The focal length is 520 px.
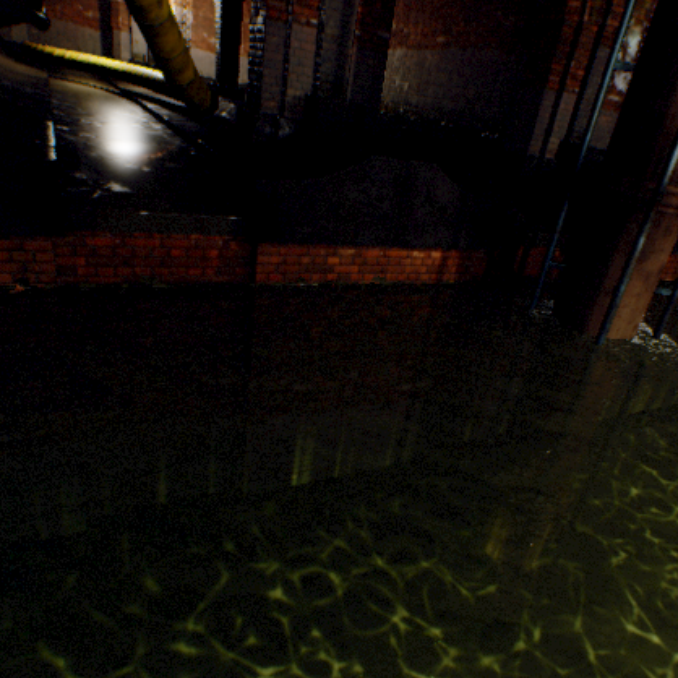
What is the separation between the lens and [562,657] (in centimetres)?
646

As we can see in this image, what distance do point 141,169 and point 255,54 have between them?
105 inches

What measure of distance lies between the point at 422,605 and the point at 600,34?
375 inches

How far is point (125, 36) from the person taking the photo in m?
23.1

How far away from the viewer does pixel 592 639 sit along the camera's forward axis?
674 cm

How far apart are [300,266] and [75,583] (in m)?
4.41

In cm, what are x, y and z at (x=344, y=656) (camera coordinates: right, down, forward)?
(9, 379, 600)

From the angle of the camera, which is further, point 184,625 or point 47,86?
point 47,86

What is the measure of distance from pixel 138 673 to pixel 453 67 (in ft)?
42.3

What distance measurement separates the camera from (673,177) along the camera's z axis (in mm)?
5100

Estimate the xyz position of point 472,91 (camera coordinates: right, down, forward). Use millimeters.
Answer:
(3046, -5494, 11717)

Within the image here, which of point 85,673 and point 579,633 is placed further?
point 579,633

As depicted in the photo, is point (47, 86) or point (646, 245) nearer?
point (646, 245)

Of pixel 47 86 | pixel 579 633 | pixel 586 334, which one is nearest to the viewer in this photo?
pixel 586 334

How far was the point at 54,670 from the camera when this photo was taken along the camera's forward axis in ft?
17.7

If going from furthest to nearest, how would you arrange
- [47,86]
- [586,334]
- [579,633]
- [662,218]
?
[47,86], [579,633], [586,334], [662,218]

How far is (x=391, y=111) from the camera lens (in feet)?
48.5

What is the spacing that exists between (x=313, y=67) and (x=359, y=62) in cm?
68

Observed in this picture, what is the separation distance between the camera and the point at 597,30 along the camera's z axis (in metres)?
8.77

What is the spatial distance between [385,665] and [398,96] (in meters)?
13.5

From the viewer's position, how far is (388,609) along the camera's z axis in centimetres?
660

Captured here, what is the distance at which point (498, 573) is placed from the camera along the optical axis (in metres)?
7.34

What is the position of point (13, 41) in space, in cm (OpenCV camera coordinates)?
(-1234, -1135, 2181)
